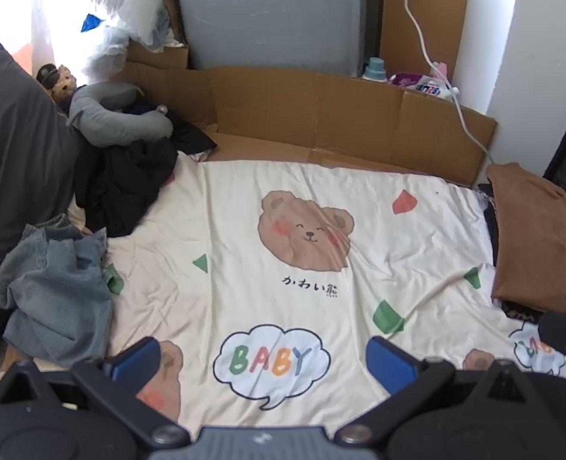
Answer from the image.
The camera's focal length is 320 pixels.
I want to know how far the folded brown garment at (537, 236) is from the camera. about 496 mm
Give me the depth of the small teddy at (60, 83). about 620 mm
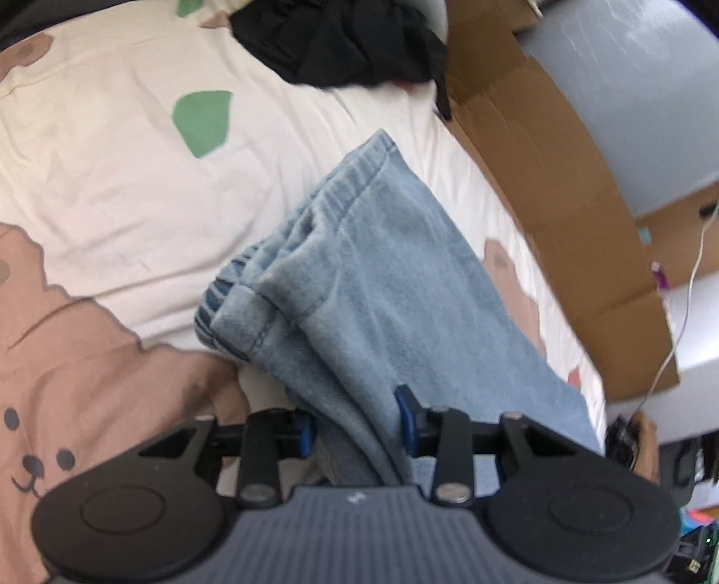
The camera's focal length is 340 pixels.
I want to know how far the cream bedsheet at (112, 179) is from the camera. about 152 mm
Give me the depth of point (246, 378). about 178 mm
